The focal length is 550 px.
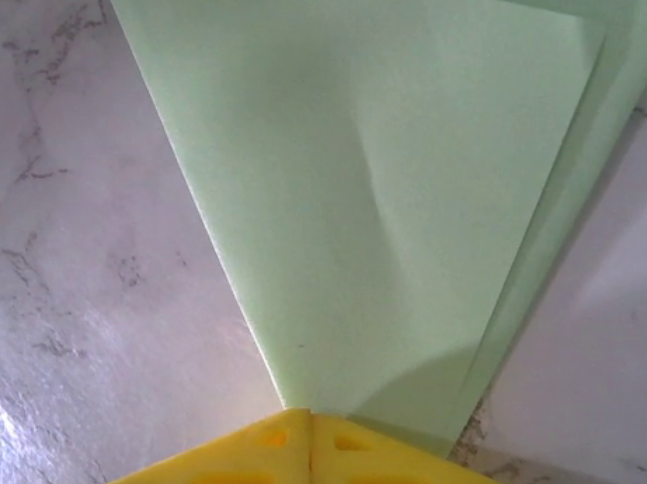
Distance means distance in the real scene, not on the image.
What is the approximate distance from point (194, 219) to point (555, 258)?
2.48 inches

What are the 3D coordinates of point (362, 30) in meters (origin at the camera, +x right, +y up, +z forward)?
(0.006, 0.032, 0.082)

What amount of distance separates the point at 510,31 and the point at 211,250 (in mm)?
62

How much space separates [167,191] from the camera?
0.106 metres

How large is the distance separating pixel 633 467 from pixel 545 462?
11 millimetres

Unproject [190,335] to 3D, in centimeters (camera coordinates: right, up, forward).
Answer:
(-2.6, -1.8, 10.7)

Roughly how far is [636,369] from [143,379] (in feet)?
0.289

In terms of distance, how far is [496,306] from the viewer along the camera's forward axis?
0.261 feet

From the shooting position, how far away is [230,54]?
0.303ft

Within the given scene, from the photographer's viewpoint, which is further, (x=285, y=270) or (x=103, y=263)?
(x=103, y=263)

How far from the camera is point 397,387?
0.087 metres

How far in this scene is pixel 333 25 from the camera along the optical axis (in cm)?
8.4

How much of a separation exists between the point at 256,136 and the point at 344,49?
0.021 m

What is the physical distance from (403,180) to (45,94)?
0.086 metres

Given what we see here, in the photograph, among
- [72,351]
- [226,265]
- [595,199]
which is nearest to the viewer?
[595,199]

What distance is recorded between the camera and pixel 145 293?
111mm

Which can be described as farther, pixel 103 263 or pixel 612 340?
pixel 103 263

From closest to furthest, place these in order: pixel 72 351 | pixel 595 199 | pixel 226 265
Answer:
pixel 595 199 < pixel 226 265 < pixel 72 351

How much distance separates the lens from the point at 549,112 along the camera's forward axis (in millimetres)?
73

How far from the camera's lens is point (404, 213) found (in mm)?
82

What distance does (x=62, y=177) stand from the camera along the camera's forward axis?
119 mm

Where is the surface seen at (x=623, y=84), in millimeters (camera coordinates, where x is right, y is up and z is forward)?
(38, 20, 70)

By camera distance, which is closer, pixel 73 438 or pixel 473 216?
pixel 473 216
